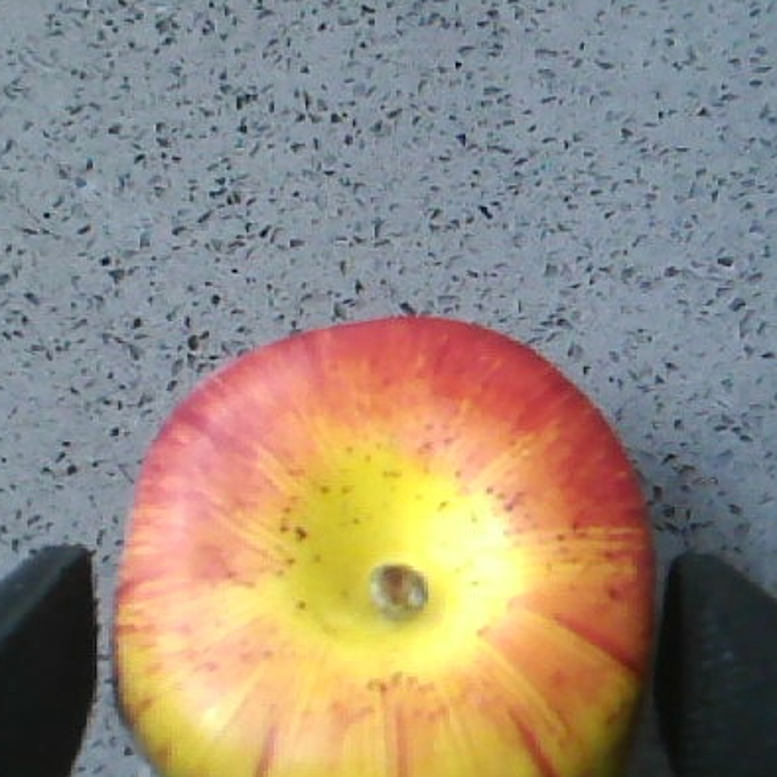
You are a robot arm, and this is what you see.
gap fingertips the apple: 2 centimetres
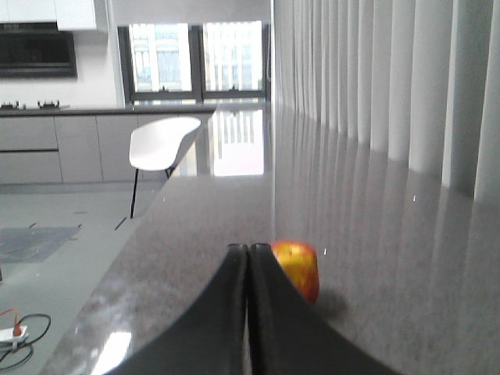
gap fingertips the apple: 29 centimetres
